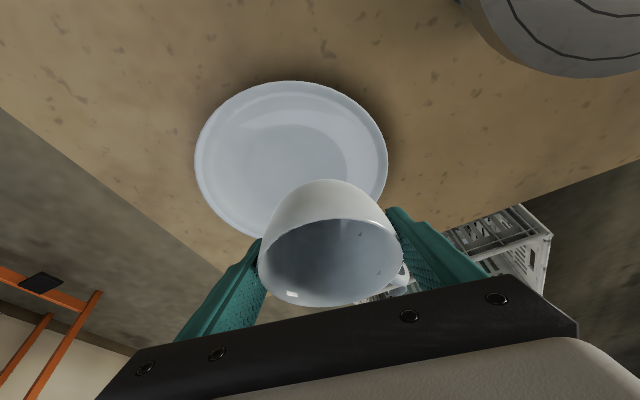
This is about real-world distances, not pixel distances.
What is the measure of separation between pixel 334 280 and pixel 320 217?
0.083 metres

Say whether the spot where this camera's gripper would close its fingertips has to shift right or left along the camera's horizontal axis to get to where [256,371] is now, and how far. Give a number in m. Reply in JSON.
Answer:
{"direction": "left", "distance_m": 0.021}

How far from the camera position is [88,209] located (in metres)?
1.341

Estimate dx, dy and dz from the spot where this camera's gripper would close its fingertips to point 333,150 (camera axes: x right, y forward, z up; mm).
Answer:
(8, 94, 82)

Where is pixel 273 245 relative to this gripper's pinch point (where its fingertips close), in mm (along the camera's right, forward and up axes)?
(-38, -11, -3)

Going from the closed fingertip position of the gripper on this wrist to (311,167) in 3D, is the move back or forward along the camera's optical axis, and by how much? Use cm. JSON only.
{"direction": "forward", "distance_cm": 10.6}

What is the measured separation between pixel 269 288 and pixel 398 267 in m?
0.080

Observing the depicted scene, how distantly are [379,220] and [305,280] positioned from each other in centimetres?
8.2

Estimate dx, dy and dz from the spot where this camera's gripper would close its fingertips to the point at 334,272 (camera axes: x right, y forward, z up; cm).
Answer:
(0.4, 0.7, -2.7)

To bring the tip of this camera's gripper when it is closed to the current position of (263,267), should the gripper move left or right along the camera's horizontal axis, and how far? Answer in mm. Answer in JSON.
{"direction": "left", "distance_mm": 40}

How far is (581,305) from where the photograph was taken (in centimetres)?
263.5

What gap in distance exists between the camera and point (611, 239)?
1.936 meters

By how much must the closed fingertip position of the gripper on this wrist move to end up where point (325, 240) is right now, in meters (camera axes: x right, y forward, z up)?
(-0.002, 0.019, -0.005)

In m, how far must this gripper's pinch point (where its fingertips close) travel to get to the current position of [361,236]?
0.026

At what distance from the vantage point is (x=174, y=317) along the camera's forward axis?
2.086m

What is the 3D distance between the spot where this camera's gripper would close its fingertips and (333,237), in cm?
2.0

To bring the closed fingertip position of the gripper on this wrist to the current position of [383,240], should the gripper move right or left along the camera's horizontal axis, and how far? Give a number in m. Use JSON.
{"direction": "right", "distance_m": 0.036}

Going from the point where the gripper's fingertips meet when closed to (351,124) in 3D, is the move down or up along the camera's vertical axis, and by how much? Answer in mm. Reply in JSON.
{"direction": "up", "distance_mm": 102}

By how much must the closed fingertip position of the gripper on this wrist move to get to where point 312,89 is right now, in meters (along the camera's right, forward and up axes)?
(-0.013, 0.037, 0.123)

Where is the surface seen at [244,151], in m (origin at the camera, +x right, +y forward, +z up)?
(-0.080, 0.268, 0.051)
